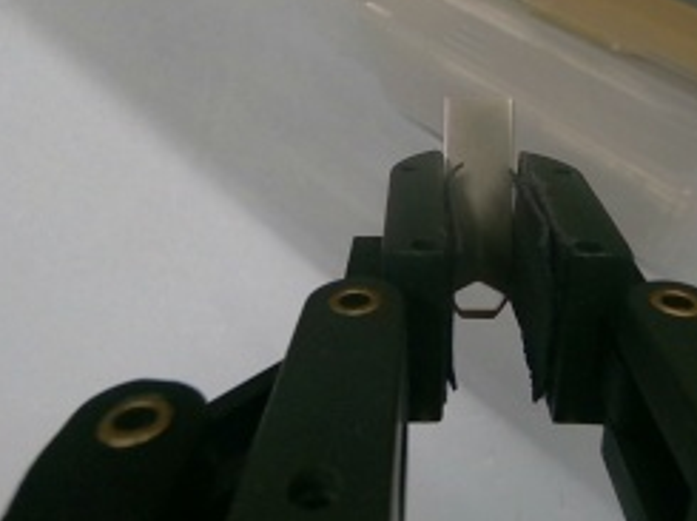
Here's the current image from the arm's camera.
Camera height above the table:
7.8 inches
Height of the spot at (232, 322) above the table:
0.0 inches
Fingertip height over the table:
3.8 inches
